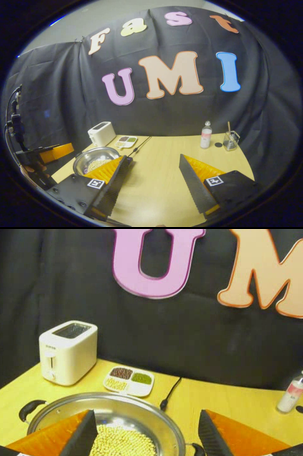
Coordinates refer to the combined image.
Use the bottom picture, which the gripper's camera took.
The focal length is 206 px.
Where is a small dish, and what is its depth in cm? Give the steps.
Position in the image: (129, 381)
Opposite edges: (105, 376), (153, 386)
Apparent size = sqrt((153 - 105)^2 + (386 - 376)^2) = 49 px
Physical size: about 15.4 cm
Depth = focal length * physical size / apparent size = 206 * 15.4 / 49 = 64.7 cm
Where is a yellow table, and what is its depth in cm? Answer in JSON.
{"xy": [238, 397], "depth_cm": 61.7}
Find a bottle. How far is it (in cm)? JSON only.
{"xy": [293, 390], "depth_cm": 49.0}
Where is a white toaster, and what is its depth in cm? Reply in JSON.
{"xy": [68, 350], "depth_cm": 52.0}
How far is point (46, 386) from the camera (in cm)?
52.8
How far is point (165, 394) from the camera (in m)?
0.600
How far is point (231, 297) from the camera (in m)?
0.578
